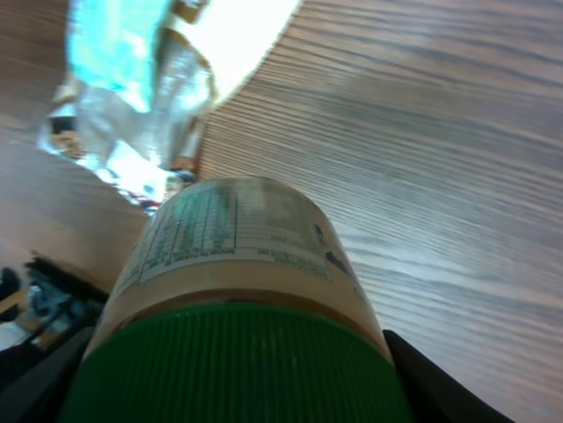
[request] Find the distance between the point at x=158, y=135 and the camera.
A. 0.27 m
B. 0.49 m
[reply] A.
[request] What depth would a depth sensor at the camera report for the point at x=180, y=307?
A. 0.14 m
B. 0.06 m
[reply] B.
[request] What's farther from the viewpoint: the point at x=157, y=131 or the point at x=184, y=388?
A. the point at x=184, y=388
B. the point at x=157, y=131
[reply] B.
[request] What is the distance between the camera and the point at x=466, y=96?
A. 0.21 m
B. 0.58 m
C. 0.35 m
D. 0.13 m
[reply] A.
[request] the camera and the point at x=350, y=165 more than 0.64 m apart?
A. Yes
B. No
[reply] B.
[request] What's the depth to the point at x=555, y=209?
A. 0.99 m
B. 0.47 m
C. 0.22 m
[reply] C.
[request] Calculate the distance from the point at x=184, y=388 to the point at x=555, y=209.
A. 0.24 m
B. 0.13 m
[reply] A.
